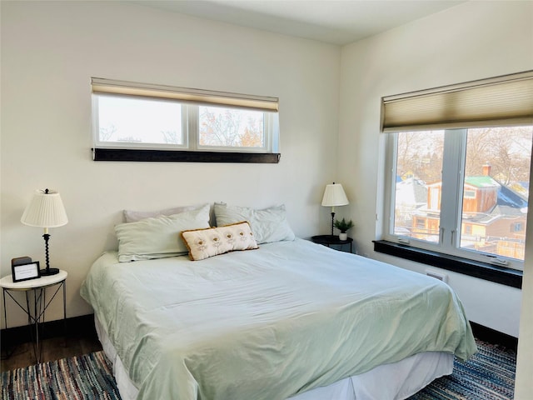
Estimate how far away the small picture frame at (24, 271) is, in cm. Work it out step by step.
Opposite edges: (12, 274), (40, 269)
True size ≈ 19.6 cm
Size in pixels = √((40 - 12)² + (274 - 269)²) = 28 px
Focal length ≈ 380 px
Depth = focal length · true size / size in pixels = 380 · 19.6 / 28 = 266.0 cm
